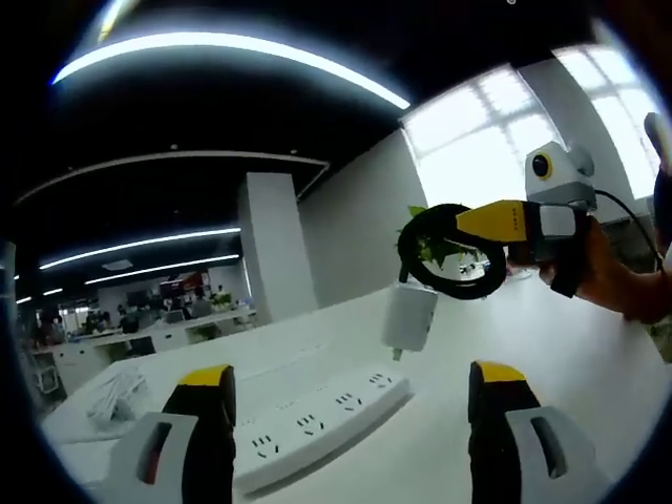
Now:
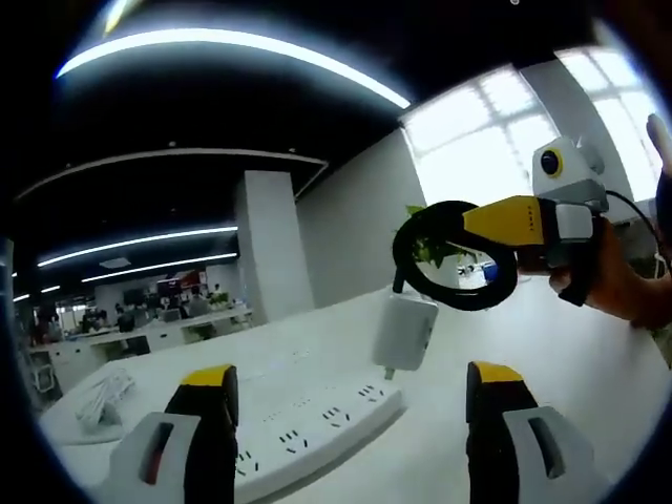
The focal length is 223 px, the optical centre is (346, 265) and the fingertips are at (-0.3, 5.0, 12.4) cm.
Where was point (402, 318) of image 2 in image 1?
[406, 305]
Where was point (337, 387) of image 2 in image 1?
[348, 377]
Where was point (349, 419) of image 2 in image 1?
[361, 403]
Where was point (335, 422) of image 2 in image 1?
[348, 406]
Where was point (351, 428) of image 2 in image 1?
[362, 412]
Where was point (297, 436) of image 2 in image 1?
[314, 419]
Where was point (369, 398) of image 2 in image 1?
[378, 384]
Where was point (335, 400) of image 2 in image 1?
[347, 387]
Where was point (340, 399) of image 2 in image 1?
[352, 386]
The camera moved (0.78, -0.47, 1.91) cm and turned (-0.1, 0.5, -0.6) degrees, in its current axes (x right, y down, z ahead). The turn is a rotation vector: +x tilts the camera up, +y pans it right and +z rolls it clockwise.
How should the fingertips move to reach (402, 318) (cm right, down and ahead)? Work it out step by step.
In image 1: (406, 305)
Lens distortion: too large to triangulate
Estimated depth ≈ 11.8 cm
Right of the camera ≈ 3.1 cm
Down from the camera ≈ 2.9 cm
Offset = (right, down, depth) − fingertips = (3.1, 2.9, 11.8) − (-0.3, 5.0, 12.4) = (3.4, -2.1, -0.6) cm
Between the fingers? no
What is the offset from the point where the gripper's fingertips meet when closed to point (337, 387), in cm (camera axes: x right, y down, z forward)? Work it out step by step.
In image 1: (348, 377)
Lens distortion: too large to triangulate
Estimated depth ≈ 20.3 cm
Right of the camera ≈ -0.9 cm
Down from the camera ≈ 12.5 cm
Offset = (right, down, depth) − fingertips = (-0.9, 12.5, 20.3) − (-0.3, 5.0, 12.4) = (-0.6, 7.5, 7.9) cm
Between the fingers? no
